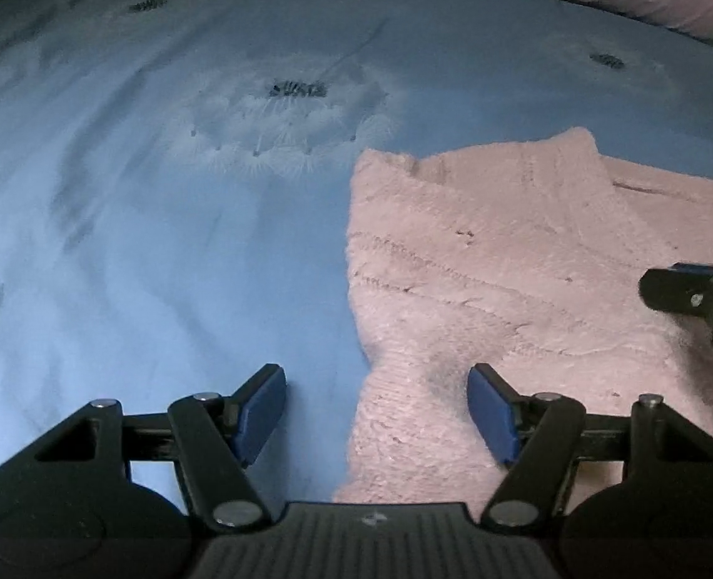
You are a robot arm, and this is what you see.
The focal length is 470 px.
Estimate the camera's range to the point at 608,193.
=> 234 mm
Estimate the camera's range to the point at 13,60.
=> 407 mm
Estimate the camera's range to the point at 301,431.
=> 160 mm
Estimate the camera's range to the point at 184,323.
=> 190 mm
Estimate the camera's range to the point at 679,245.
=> 217 mm
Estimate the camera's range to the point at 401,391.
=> 135 mm
